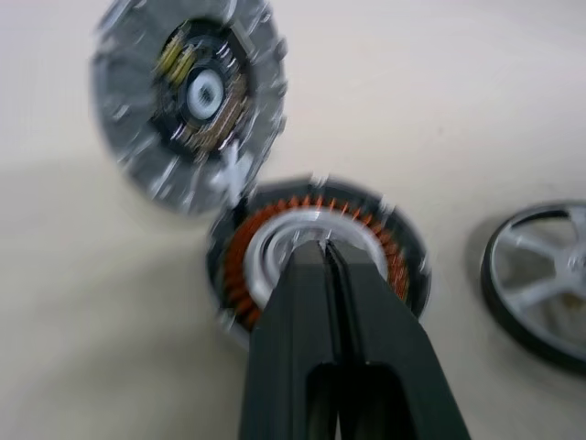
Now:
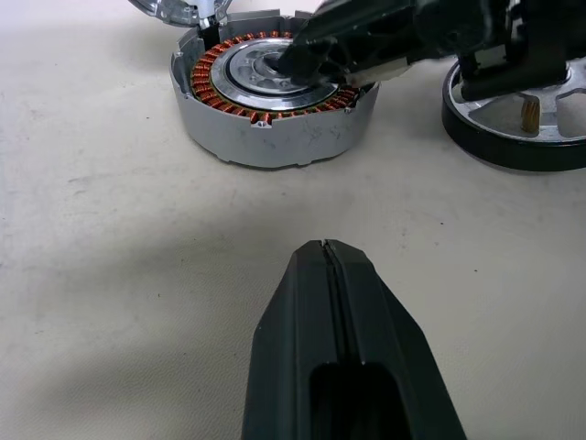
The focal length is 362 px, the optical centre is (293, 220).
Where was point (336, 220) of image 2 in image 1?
out of view
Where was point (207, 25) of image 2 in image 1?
[236, 202]
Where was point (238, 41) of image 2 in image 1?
[270, 214]
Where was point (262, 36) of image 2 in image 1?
[294, 203]
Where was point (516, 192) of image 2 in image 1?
[575, 400]
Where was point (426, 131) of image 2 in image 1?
[468, 312]
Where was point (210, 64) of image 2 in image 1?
[243, 247]
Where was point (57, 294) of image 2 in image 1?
out of view
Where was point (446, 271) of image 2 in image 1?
out of view
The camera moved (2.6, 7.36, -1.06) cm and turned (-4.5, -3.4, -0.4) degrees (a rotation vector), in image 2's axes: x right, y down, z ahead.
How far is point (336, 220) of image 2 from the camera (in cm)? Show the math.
In image 1: out of view, so can't triangulate
Depth ≈ 13.9 cm
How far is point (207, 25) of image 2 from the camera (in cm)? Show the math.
In image 1: (236, 202)
Lens distortion: small
With the camera's turn undone = (236, 202) rotated by (4.5, 3.4, 0.4) degrees = (258, 173)
Shift in y = 173 - 25 = 148 px
Pixels from centre = 173 - 220 = -47 px
Depth = (focal length × move down - pixels from centre × move ahead) / shift = (362 × 7.36 - (-47) × (-1.06)) / 148 = (2664.32 - 49.82) / 148 = 2614.5 / 148 = 17.7 cm
